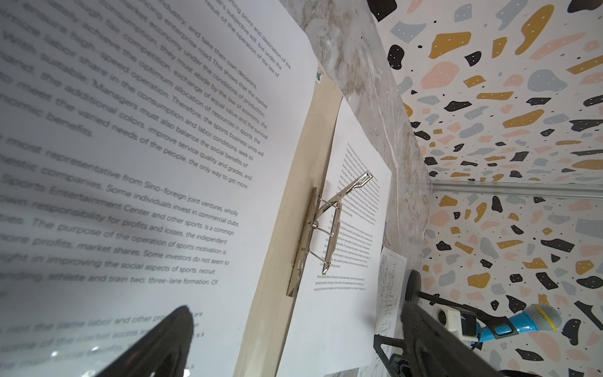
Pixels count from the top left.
Operator: am i right that point (x=88, y=273) is further from camera than point (x=333, y=126)
(yes/no)
Robot: no
Operator: Compute the depth of point (x=351, y=202) in camera coordinates.
Robot: By my estimate, point (x=351, y=202) is 11.0 inches from the camera.
Operator: Checking: how far is point (x=333, y=283) from my camera right now?
Robot: Point (x=333, y=283) lies at roughly 10.1 inches from the camera.
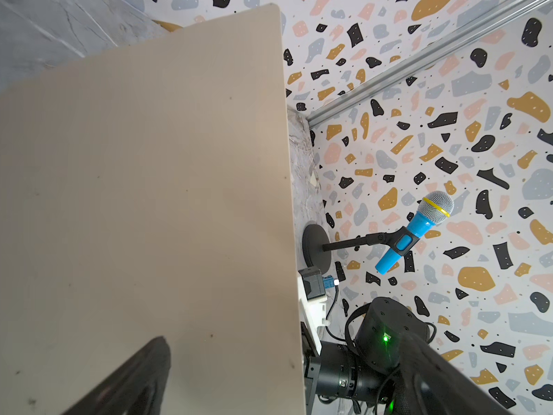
Operator: am i right that point (x=333, y=222) is further from camera than point (x=484, y=127)
(yes/no)
Robot: yes
Operator: Compute the depth of point (x=345, y=395) in camera coordinates.
Robot: By my estimate, point (x=345, y=395) is 10.5 inches from the camera.
Operator: Checking: how far is point (x=389, y=163) from my camera right now?
Robot: Point (x=389, y=163) lies at roughly 23.4 inches from the camera.
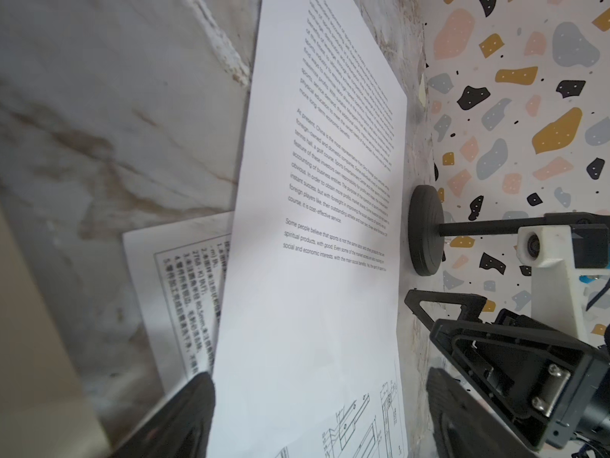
Operator: am i right that point (x=382, y=76) is further from camera than point (x=182, y=137)
(yes/no)
Robot: yes
Operator: Compute the depth of point (x=44, y=349) in camera coordinates.
Robot: By my estimate, point (x=44, y=349) is 2.9 inches from the camera.
Operator: Checking: how far is point (x=174, y=364) from my camera right now?
Robot: Point (x=174, y=364) lies at roughly 3.9 inches from the camera.
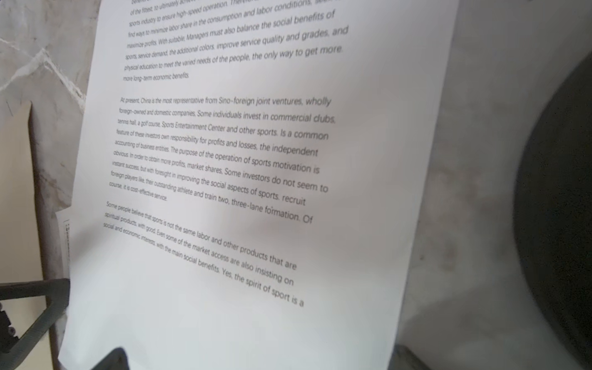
Operator: am i right that point (x=217, y=322) is further from camera than point (x=380, y=368)
(yes/no)
Robot: yes
Operator: Compute the depth of point (x=269, y=244) in camera coordinates.
Robot: By my estimate, point (x=269, y=244) is 4.7 inches from the camera.
Operator: Checking: how far is point (x=39, y=239) from my camera right now?
Robot: Point (x=39, y=239) lies at roughly 8.3 inches from the camera.
